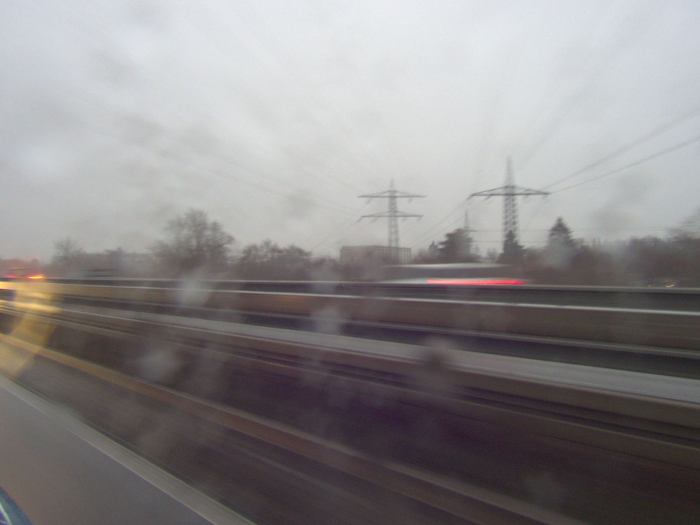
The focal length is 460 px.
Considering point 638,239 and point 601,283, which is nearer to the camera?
point 638,239

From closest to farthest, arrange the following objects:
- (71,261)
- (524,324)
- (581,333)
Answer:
(581,333), (524,324), (71,261)

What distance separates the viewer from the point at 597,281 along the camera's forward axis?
3.79 metres

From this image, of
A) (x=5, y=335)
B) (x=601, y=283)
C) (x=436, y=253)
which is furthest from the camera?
(x=5, y=335)

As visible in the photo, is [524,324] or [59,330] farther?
[59,330]

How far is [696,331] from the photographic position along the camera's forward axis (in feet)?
7.53

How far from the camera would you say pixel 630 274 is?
11.6 ft

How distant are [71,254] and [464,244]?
71.0 metres

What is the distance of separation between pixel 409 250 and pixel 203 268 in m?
36.9

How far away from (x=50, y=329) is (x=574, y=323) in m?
10.4

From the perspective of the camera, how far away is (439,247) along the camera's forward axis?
188 inches

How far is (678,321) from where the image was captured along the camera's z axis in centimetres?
236

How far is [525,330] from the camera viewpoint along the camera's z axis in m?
2.92

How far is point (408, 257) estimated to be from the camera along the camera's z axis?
16.0ft

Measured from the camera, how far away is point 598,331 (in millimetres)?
2570

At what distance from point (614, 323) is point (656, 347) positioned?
0.74 ft

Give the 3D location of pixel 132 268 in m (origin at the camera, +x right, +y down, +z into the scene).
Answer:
(-22.64, 0.62, 48.26)

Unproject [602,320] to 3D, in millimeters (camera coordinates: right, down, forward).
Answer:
(1428, 316, 2573)

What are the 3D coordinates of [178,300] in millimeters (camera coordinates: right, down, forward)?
(-2114, 454, 5708)

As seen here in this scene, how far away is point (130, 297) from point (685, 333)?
653 cm

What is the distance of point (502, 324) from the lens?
2.97 metres

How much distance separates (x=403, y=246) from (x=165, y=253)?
75.5 meters

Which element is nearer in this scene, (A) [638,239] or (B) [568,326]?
(B) [568,326]
